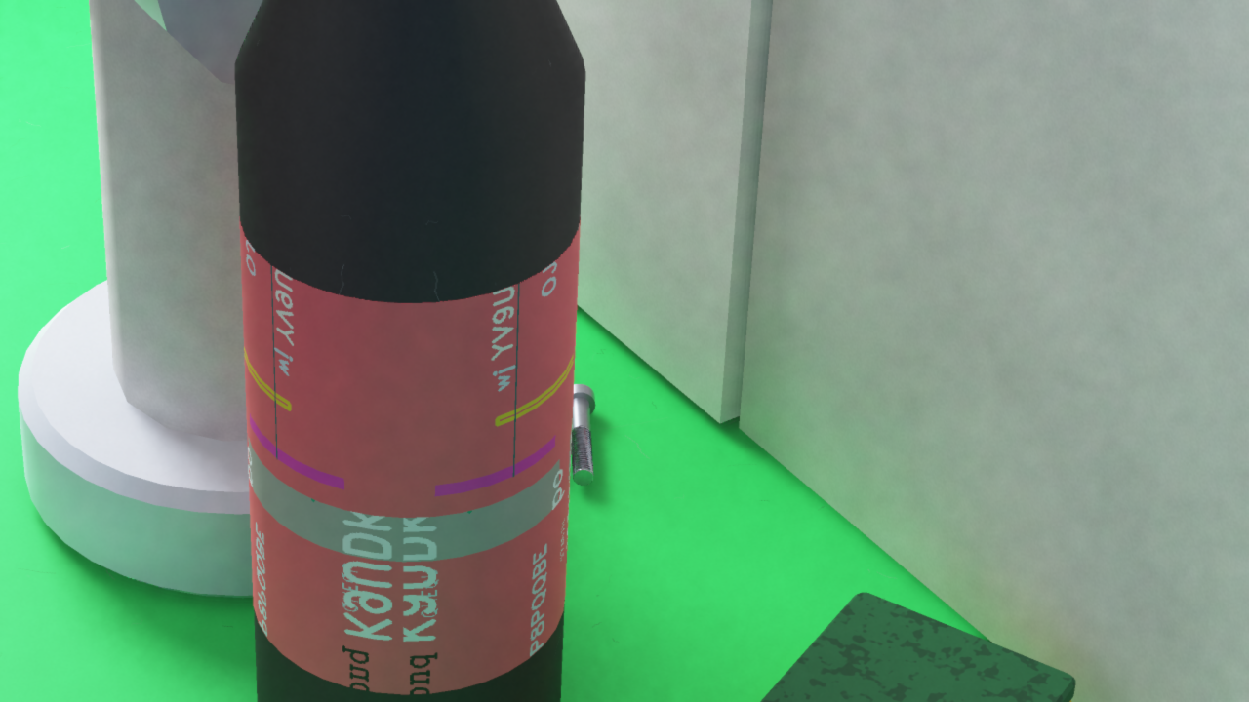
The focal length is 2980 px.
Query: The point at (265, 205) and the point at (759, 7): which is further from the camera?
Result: The point at (759, 7)
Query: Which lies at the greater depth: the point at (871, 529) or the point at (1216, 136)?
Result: The point at (871, 529)
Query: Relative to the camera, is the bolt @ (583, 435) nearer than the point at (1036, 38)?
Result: No
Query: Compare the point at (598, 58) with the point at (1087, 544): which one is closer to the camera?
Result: The point at (1087, 544)
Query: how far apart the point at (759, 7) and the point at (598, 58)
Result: 8.1 centimeters
